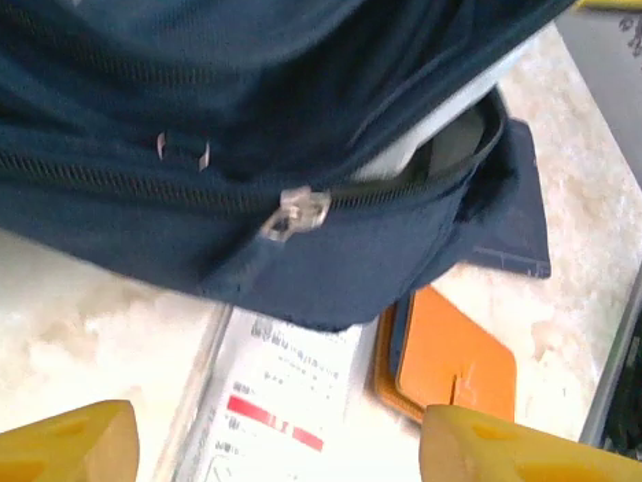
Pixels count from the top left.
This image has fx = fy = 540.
**Please report how much more distance separates the camera from the point at (406, 348) than from the point at (87, 446). No need to be exact. Reply in plain English.**
Around 0.21 meters deeper.

**How much farther off is the point at (608, 419) than the point at (67, 457)? No need to be exact. Reply in plain English.**
Depth difference is 0.38 meters.

**For the point at (361, 341) and the point at (44, 328), which is farther from the camera? Reply in plain English.**
I think the point at (361, 341).

**distance from camera to the point at (354, 212)? No need to be exact. Reply in plain English.**
Depth: 0.14 meters.

